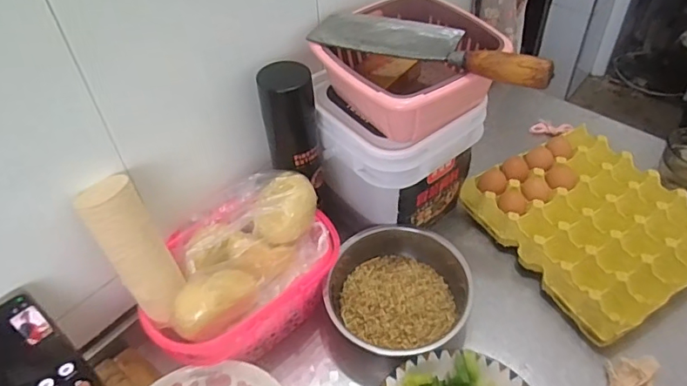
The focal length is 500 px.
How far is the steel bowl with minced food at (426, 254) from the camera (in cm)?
66.3
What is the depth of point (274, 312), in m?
0.524
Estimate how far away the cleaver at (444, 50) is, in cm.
60.9
